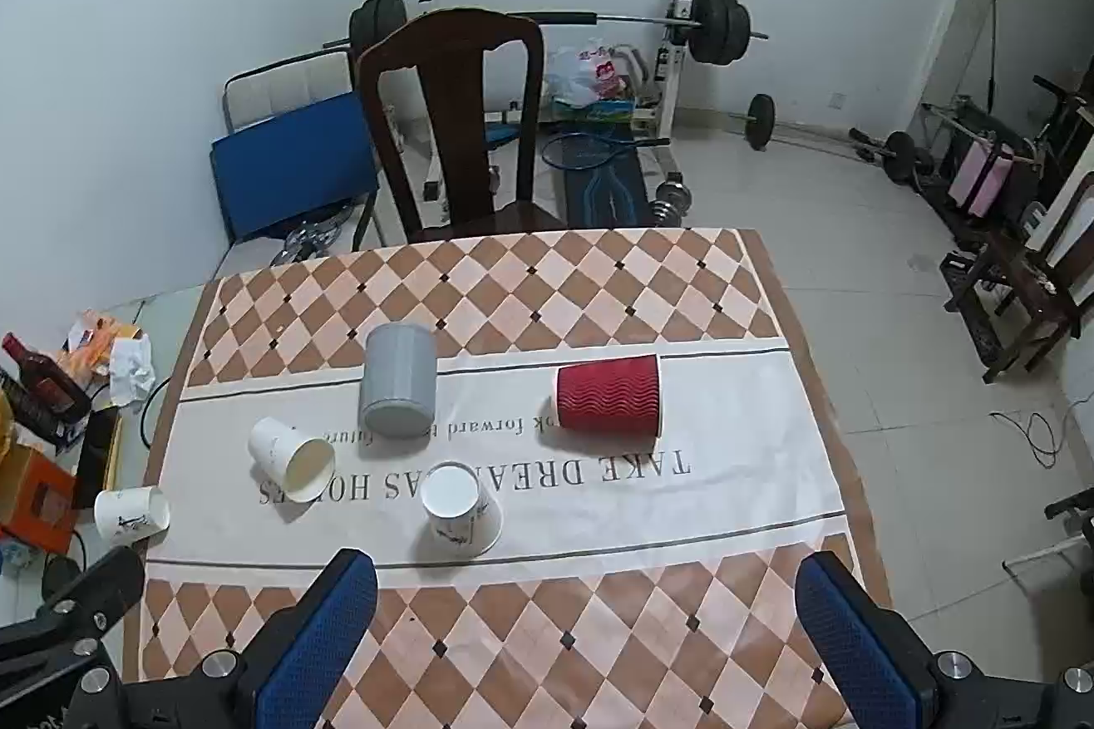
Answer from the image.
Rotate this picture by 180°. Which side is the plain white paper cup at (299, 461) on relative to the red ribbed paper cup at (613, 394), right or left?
Right.

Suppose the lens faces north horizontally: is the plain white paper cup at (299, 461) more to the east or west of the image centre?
West.

